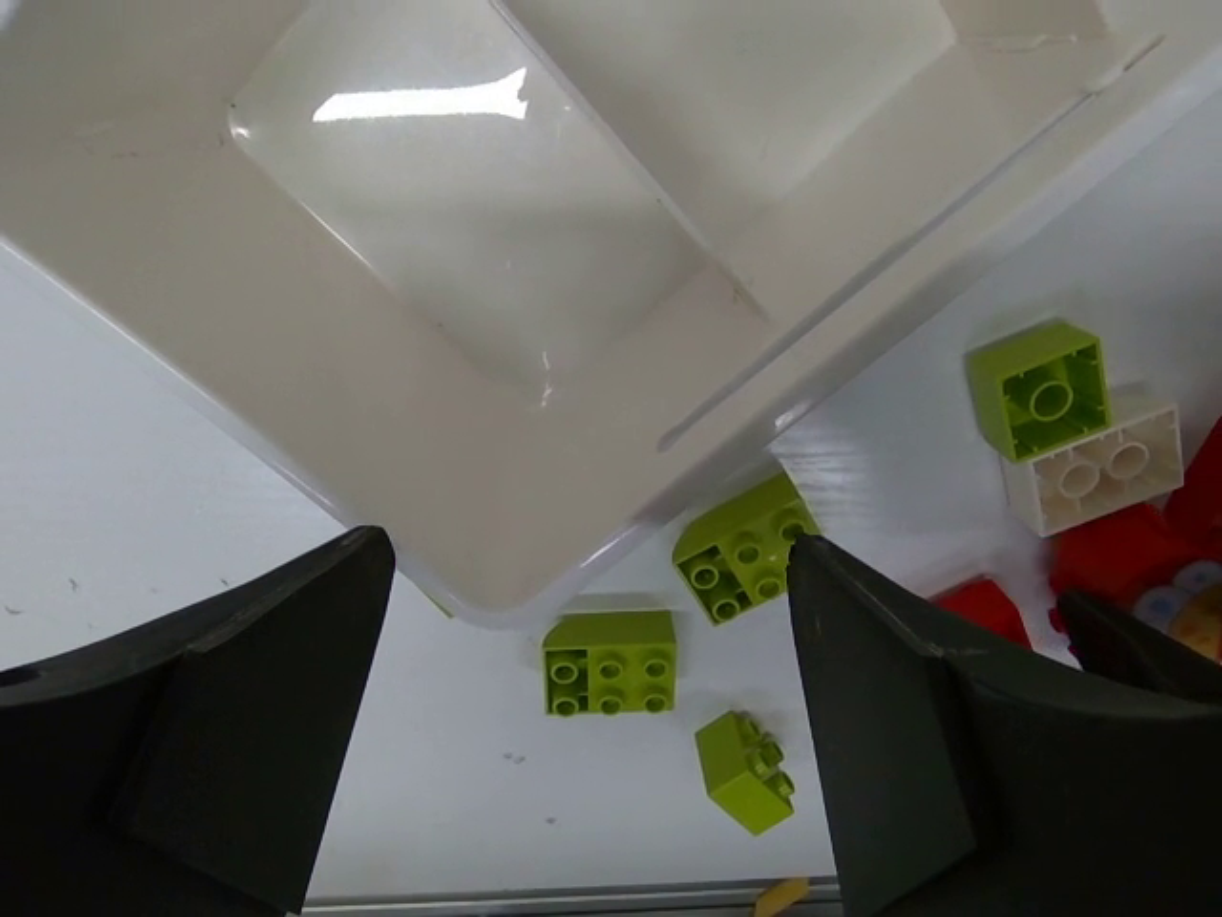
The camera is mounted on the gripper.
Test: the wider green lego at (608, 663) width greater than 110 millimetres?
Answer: No
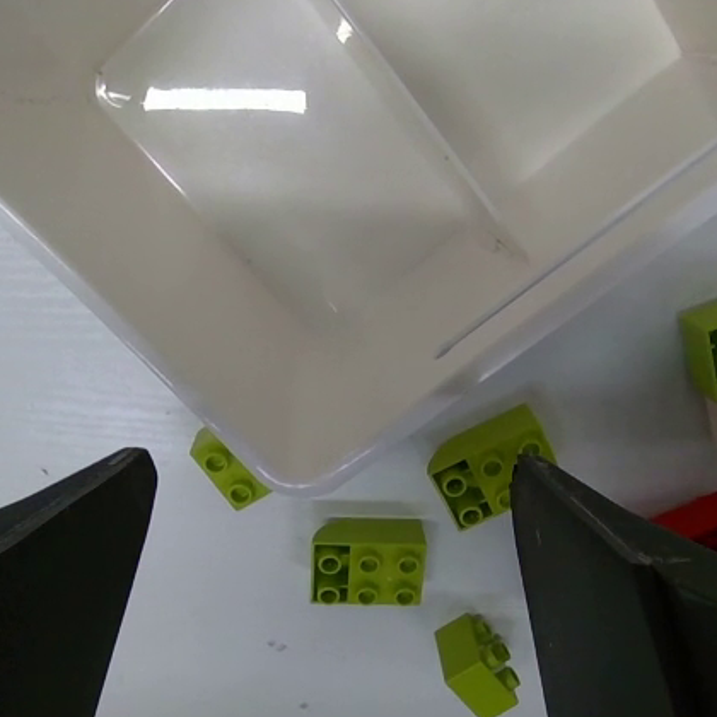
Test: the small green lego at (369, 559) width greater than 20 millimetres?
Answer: Yes
